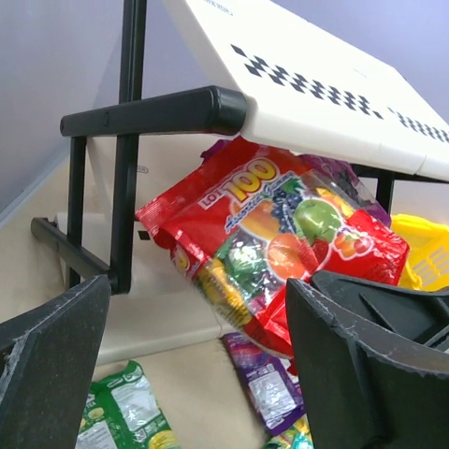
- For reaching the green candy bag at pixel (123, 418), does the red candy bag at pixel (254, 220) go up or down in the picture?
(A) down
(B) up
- A
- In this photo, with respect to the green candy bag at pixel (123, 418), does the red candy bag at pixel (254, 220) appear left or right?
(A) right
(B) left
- A
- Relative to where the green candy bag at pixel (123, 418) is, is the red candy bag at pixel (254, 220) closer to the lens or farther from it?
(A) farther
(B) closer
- B
